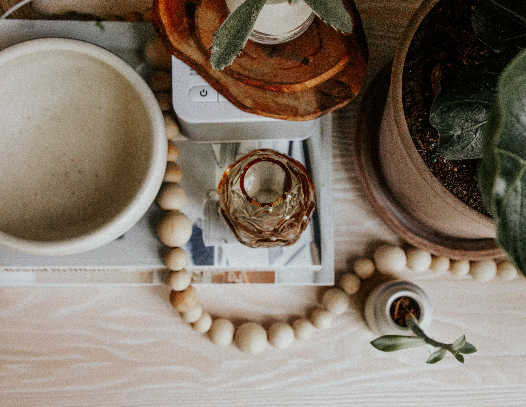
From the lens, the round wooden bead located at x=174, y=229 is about 42.1 cm away.
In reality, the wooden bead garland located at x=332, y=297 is 32.1 cm wide.
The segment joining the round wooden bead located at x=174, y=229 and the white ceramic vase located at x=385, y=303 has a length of 18.9 cm.
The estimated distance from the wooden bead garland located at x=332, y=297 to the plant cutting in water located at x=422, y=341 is 9.4 cm.
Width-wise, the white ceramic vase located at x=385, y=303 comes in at 5.7 cm.
